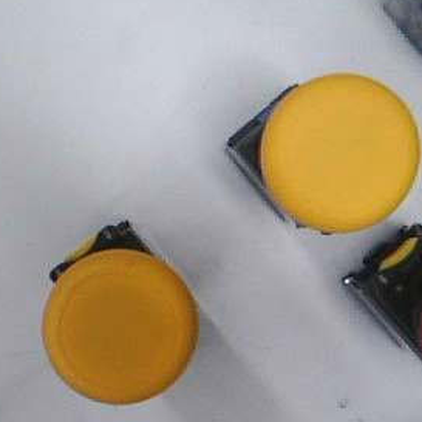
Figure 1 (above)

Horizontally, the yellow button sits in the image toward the left.
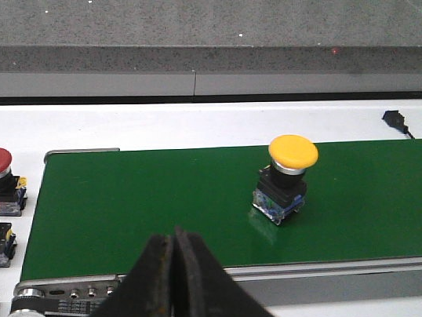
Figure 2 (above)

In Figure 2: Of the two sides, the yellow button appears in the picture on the right.
